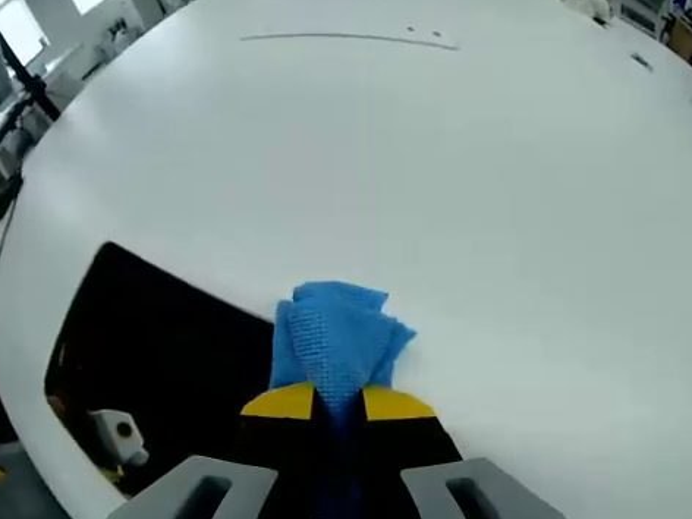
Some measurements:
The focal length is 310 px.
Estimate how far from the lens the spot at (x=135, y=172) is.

241 millimetres.

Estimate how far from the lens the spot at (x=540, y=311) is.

151 millimetres.

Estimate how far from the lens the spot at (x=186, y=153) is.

238 millimetres.

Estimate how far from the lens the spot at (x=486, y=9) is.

325 millimetres.

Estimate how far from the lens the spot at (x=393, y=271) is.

172 millimetres.

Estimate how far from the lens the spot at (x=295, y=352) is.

109 millimetres.

